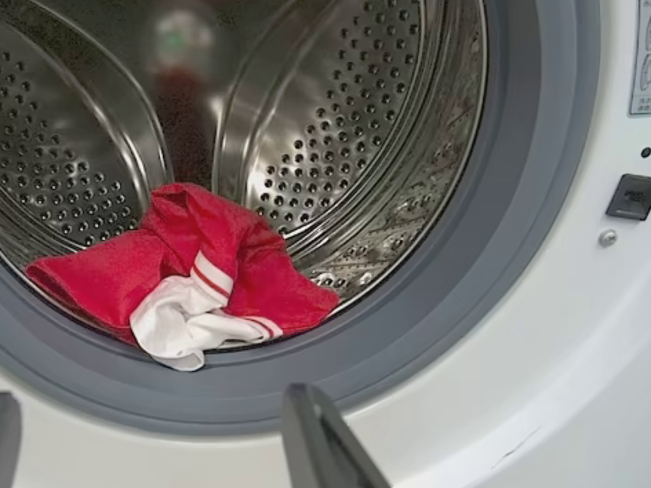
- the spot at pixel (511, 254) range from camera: 0.38 m
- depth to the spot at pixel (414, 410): 0.41 m
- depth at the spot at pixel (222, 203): 0.45 m
